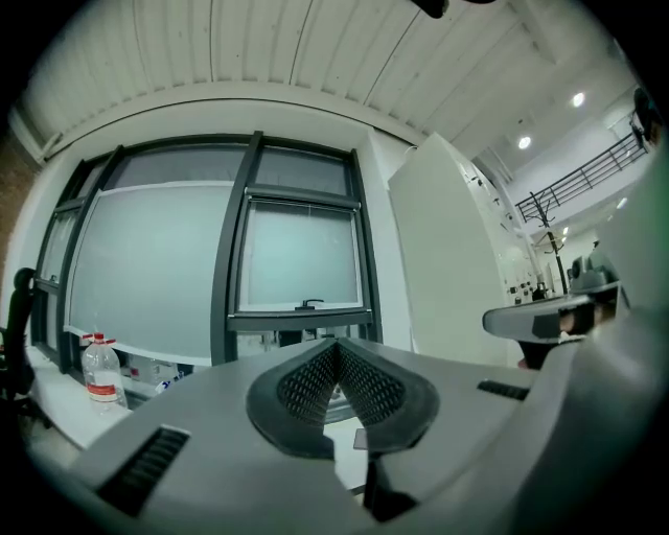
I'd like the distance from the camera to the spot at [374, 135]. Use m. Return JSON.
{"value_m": 1.152}
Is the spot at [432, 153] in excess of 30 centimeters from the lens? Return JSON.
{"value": true}
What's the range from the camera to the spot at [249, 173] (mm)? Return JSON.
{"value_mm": 931}
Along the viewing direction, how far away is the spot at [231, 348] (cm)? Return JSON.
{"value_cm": 70.3}
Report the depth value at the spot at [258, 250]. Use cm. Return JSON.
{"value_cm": 92.9}
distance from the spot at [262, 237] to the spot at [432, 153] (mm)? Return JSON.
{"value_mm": 1050}
